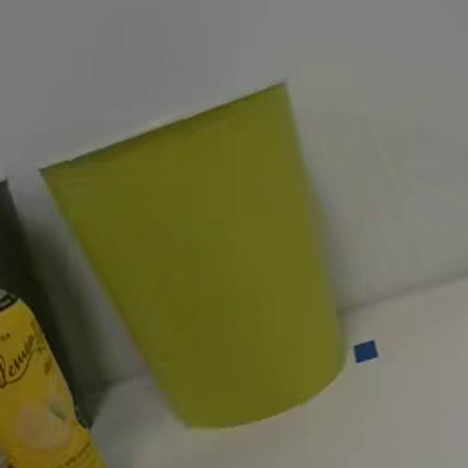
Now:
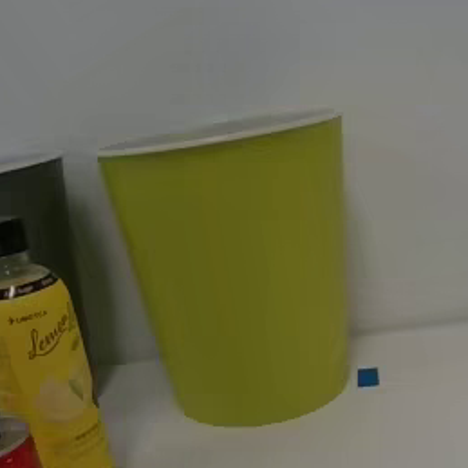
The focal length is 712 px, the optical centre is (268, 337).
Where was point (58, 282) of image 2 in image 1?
[18, 303]
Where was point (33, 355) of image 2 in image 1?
[4, 383]
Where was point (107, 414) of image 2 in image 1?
[102, 438]
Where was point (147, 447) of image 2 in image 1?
[148, 463]
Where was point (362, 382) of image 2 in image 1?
[360, 357]
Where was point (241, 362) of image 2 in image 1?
[229, 356]
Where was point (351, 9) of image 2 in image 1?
out of view
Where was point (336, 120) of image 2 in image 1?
[281, 87]
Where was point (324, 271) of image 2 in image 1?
[298, 246]
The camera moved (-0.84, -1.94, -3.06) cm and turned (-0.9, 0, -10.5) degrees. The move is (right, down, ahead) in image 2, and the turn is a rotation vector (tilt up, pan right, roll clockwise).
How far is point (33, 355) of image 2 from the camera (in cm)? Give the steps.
Match in image 1: (4, 383)
Lens distortion: small
Corrected for the turn = (4, 383) rotated by (0.9, 0, 10.5) degrees = (1, 323)
Parallax in x = 1 - 33 = -32 px
Pixels from centre = 1 - 268 = -267 px
Depth = (focal length * move right - pixels from centre * move ahead) / parallax = (712 * (-0.84) - (-267) * (-3.06)) / (-32) = (-598.08 - 817.02) / (-32) = -1415.1 / (-32) = 44.2 cm
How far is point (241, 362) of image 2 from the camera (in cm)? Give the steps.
Match in image 1: (229, 356)
Lens distortion: small
Corrected for the turn = (229, 356) rotated by (0.9, 0, 10.5) degrees = (227, 337)
Parallax in y = 337 - 362 = -25 px
Pixels from centre = 337 - 337 = 0 px
Depth = (focal length * move down - pixels from centre * move ahead) / parallax = (712 * (-1.94) - 0 * (-3.06)) / (-25) = (-1381.28 - 0) / (-25) = -1381.28 / (-25) = 55.3 cm
